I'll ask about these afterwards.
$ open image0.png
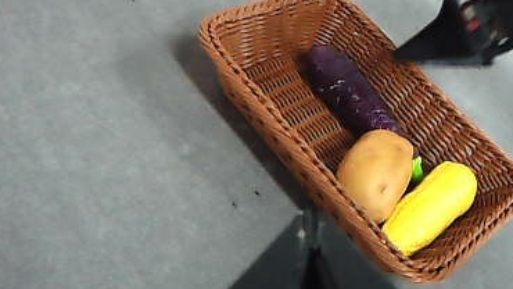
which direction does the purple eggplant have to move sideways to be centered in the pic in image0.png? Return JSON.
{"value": "left"}

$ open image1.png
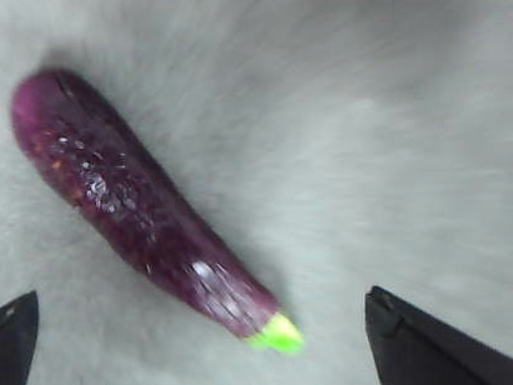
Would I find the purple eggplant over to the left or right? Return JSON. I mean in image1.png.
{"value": "left"}

